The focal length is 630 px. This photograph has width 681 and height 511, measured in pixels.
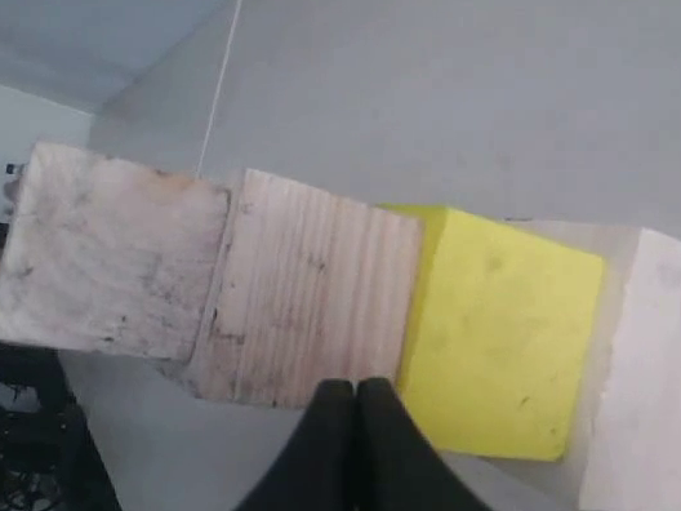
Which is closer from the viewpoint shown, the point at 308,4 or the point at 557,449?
the point at 557,449

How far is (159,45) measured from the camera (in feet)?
3.861

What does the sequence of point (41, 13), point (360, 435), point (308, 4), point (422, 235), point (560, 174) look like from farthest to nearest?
point (41, 13), point (308, 4), point (560, 174), point (422, 235), point (360, 435)

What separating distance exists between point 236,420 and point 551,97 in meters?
0.390

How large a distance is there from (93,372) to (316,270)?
1.078 m

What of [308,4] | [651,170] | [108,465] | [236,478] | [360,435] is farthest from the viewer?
[108,465]

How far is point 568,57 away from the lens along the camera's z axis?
0.327 metres

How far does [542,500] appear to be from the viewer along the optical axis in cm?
28.0

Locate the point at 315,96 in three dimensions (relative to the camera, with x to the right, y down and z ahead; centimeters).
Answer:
(-2.3, -14.7, 58.5)

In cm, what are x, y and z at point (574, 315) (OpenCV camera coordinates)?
(6.5, 1.7, 17.6)

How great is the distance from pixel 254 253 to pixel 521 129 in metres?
0.247

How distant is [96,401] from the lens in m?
1.048

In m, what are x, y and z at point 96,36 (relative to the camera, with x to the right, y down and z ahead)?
(-0.460, -0.412, 1.207)

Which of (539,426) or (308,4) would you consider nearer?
(539,426)

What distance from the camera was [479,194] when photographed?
36.0 centimetres

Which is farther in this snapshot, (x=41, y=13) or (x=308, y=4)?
(x=41, y=13)

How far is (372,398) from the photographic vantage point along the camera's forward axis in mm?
106

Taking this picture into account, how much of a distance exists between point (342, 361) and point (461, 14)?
33.4cm

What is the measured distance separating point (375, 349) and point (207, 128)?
2.509 ft

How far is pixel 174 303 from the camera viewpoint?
0.136 meters

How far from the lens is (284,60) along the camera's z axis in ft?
2.211

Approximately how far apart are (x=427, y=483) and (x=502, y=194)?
0.923 ft

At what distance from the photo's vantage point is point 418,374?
0.154m
